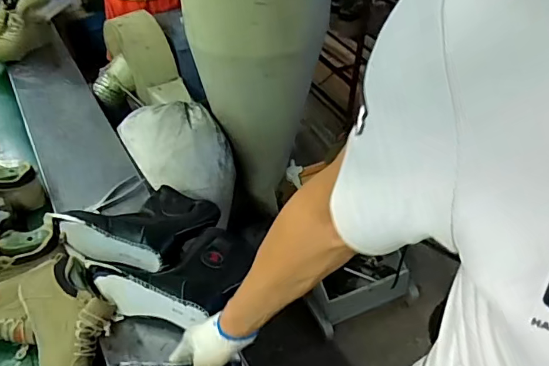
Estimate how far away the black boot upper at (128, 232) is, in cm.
103.6
